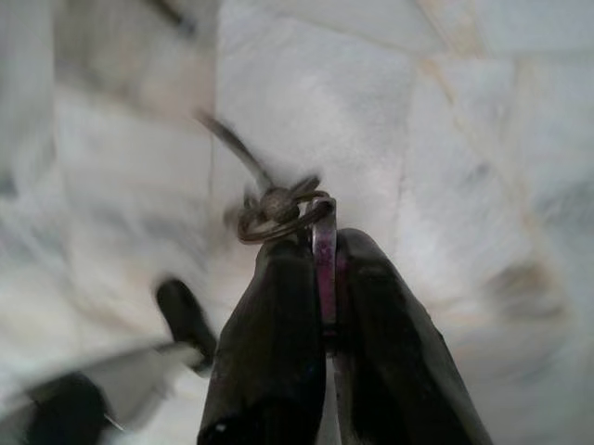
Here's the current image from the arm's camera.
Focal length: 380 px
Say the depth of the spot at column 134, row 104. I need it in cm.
65.7
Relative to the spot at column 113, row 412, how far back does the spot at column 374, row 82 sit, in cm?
20.2
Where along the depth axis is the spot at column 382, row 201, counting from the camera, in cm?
61.5
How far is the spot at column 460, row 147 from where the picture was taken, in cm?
58.5
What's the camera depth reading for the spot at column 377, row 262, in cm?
7.4
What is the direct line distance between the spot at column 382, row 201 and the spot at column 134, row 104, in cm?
46.8
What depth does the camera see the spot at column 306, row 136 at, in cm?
61.9
